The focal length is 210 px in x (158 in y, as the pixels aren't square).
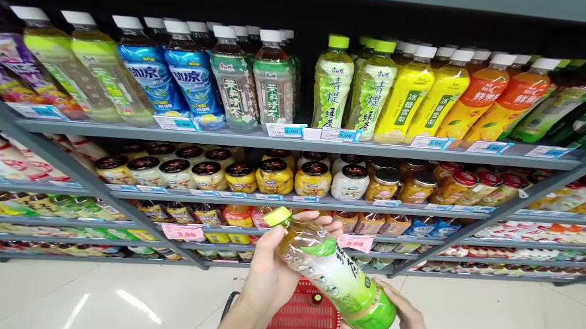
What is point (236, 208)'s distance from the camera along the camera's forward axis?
0.773 meters

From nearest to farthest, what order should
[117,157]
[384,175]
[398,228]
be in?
[384,175]
[117,157]
[398,228]

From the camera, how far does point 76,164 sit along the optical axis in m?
0.619

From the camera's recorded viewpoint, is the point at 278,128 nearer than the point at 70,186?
Yes

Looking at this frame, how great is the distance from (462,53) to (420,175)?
0.377 metres

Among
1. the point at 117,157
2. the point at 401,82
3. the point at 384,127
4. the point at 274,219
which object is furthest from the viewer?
the point at 117,157

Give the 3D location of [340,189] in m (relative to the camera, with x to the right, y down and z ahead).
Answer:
(0.136, 0.096, 0.582)

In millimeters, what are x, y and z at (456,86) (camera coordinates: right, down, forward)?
(268, -171, 316)

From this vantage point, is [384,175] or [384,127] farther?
[384,175]

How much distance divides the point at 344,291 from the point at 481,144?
1.443 ft

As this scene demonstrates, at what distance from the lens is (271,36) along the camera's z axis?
32.8cm

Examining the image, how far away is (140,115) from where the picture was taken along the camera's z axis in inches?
18.09

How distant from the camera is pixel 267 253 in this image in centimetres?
21.3

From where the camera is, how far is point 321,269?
22.1 centimetres

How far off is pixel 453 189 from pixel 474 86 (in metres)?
0.374

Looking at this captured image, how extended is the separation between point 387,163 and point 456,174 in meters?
0.188

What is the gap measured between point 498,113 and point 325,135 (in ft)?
1.076

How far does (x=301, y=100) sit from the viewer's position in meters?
0.513

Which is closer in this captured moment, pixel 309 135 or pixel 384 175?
pixel 309 135

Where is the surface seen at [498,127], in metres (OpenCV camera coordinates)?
(0.398, -0.095, 0.359)

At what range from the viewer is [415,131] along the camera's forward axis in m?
0.395

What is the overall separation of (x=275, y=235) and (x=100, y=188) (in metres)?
0.701

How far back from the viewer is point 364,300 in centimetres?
22.2
